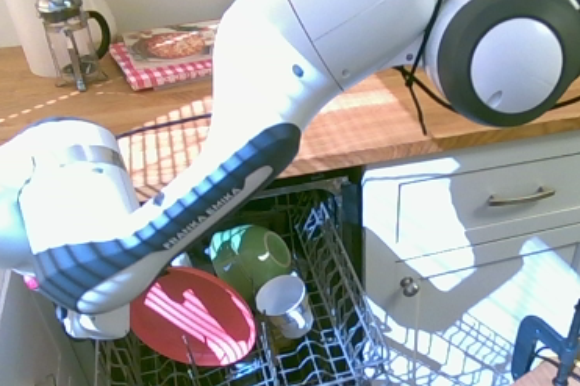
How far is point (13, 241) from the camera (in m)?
0.560
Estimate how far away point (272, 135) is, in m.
0.481
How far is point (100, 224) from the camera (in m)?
0.508
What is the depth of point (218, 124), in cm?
47.7
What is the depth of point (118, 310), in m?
0.712
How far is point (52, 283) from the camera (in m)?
0.500
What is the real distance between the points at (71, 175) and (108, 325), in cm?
22.9
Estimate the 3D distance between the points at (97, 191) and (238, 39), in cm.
18.1
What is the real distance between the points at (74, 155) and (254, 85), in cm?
18.3
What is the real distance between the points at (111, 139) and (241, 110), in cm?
16.8
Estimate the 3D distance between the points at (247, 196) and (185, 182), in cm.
5.3
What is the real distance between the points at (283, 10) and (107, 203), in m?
0.223
